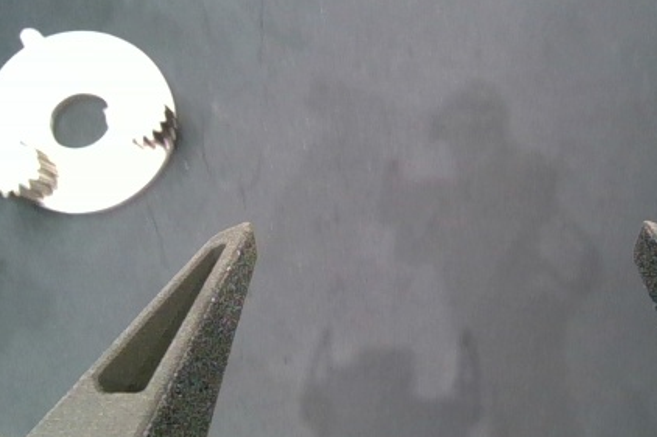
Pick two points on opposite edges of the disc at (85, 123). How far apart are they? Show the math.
Actual size ≈ 14.3 cm
Opposite edges: (1, 71), (159, 169)
Size in pixels = √((159 - 1)² + (169 - 71)²) = 186 px
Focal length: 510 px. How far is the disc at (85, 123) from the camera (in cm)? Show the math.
Depth = focal length · actual size / size in pixels = 510 · 14.3 / 186 = 39.2 cm
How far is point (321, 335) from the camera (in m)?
0.373
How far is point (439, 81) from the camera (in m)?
0.404
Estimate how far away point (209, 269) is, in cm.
10.8
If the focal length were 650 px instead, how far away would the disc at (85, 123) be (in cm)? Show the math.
Depth = focal length · actual size / size in pixels = 650 · 14.3 / 186 = 50.0 cm
